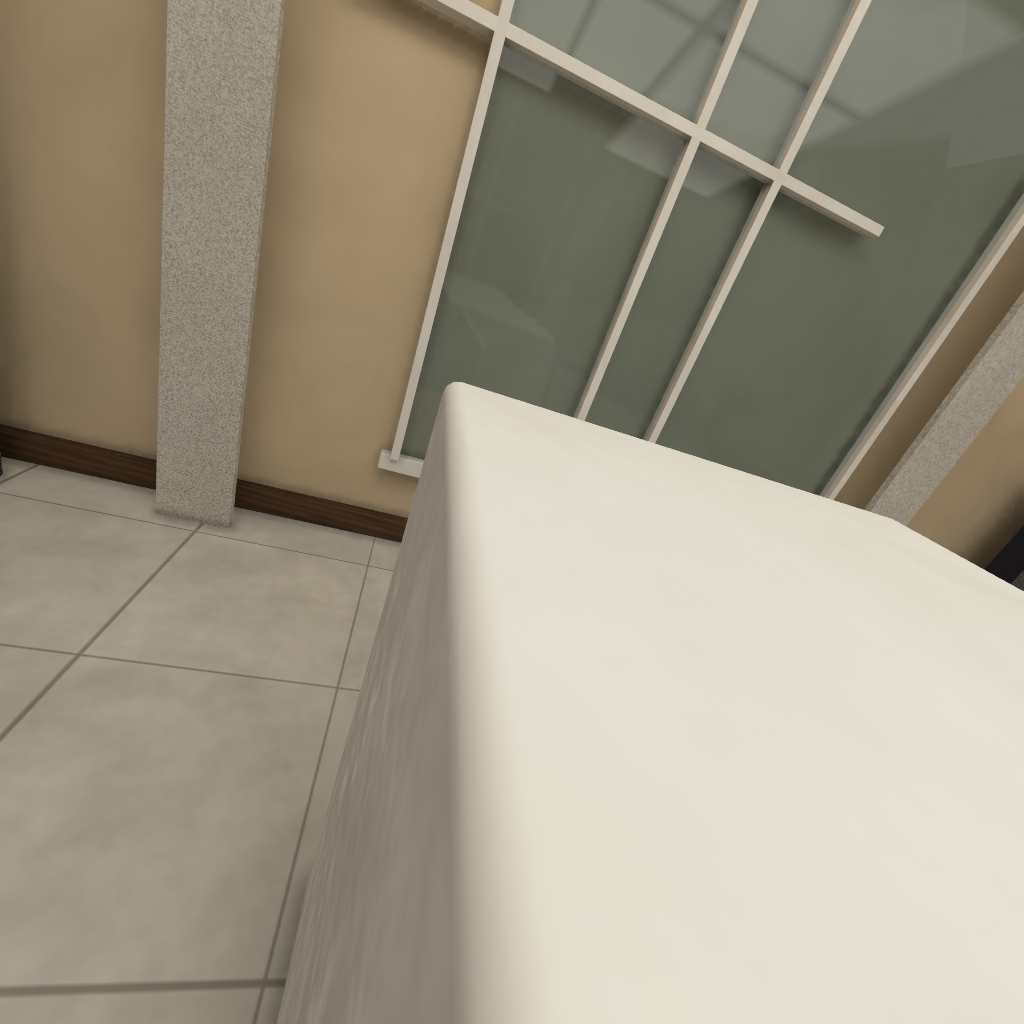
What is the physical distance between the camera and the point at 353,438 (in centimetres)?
168.8

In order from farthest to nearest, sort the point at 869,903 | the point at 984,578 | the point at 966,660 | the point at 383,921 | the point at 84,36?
1. the point at 84,36
2. the point at 984,578
3. the point at 966,660
4. the point at 383,921
5. the point at 869,903

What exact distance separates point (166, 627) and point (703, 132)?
1.980 metres

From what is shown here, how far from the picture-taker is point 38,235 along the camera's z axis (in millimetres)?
1307

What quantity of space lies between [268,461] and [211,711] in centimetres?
94.2

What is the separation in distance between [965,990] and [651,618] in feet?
0.354

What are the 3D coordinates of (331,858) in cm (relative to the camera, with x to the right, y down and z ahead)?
(-15.7, 30.2, 40.5)

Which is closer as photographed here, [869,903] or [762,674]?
[869,903]

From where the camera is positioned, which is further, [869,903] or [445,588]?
[445,588]

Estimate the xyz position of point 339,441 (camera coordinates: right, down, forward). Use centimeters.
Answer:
(-62.6, -25.6, 168.6)

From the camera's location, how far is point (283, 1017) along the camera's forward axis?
527 millimetres

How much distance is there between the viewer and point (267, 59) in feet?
3.498

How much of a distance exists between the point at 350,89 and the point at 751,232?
1.241 m

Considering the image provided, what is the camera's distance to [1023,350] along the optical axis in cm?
167.0

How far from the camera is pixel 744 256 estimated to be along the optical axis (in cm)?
150.2

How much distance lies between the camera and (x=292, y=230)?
1380mm

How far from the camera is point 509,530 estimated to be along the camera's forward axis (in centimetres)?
20.4

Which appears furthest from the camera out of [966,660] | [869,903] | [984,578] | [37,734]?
[37,734]

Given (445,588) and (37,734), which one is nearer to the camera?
(445,588)

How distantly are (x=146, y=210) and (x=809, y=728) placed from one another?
6.120 feet

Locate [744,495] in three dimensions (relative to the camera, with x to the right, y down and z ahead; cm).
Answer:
(21.7, -1.5, 43.3)

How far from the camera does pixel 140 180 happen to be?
1.282 meters

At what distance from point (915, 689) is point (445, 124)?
1658 millimetres
